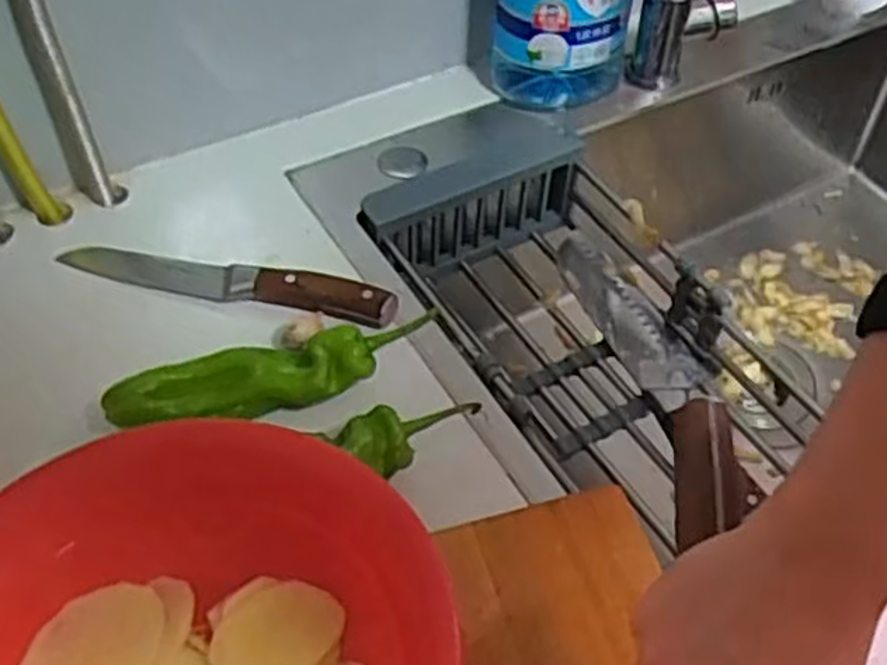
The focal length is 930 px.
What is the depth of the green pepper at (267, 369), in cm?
54.5
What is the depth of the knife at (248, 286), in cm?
60.5
